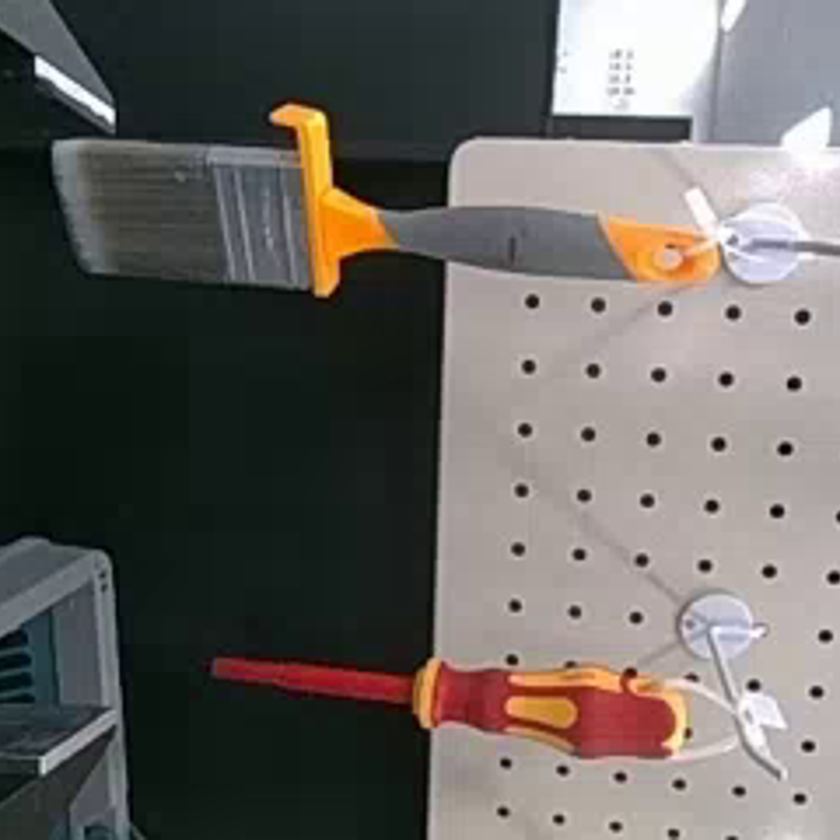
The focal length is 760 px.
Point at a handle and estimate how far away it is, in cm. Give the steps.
Location: (600, 712)
Opposite edges: (416, 703), (685, 719)
Apparent size = sqrt((685 - 416)^2 + (719 - 703)^2) = 269 px
True size: about 9.9 cm
Depth = focal length * true size / apparent size = 760 * 9.9 / 269 = 28.0 cm
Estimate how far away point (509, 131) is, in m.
0.354
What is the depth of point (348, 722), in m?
0.411
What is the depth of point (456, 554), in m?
0.367
